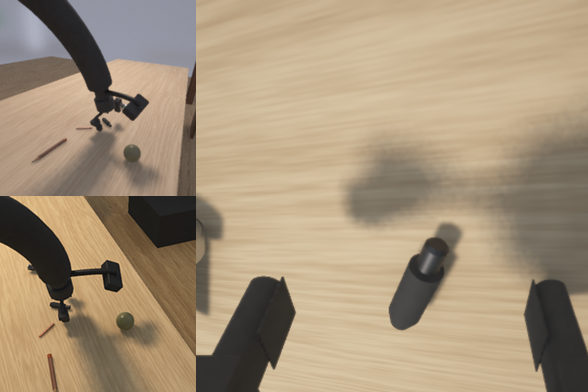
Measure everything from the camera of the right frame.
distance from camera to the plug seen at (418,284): 5.7 in.
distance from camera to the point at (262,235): 7.7 in.
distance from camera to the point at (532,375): 6.6 in.
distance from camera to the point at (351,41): 4.9 in.
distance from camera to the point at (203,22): 5.8 in.
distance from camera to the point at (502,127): 4.6 in.
